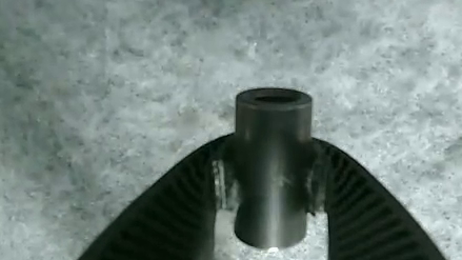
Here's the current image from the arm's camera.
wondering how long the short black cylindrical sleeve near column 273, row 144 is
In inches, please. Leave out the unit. 1.5
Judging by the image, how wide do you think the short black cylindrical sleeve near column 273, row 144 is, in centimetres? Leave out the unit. 1.9
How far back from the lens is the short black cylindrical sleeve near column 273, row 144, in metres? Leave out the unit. 0.109
